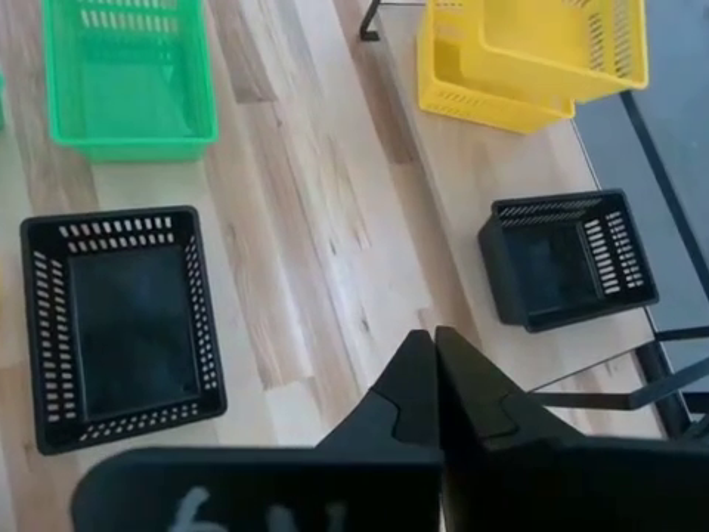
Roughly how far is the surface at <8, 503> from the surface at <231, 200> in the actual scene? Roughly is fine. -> 27 centimeters
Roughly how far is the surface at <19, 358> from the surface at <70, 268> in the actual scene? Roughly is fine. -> 7 centimeters
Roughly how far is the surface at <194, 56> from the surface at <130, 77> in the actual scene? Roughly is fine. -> 7 centimeters
